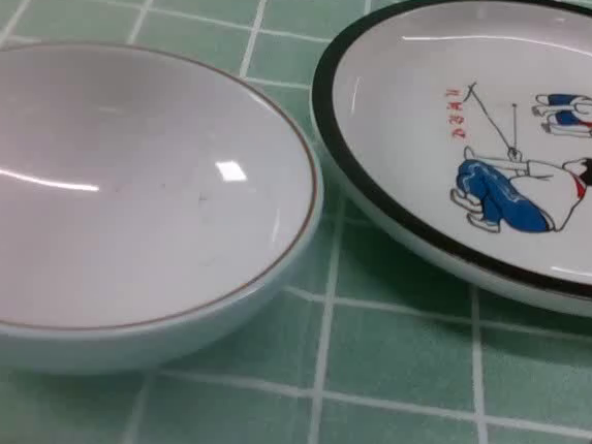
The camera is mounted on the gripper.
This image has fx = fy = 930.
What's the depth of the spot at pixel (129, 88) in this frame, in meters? 0.32 meters.
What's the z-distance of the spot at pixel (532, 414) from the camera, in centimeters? 27 centimeters.
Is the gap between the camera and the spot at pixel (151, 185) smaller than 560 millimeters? Yep.
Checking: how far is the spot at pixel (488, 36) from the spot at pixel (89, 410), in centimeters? 25 centimeters.
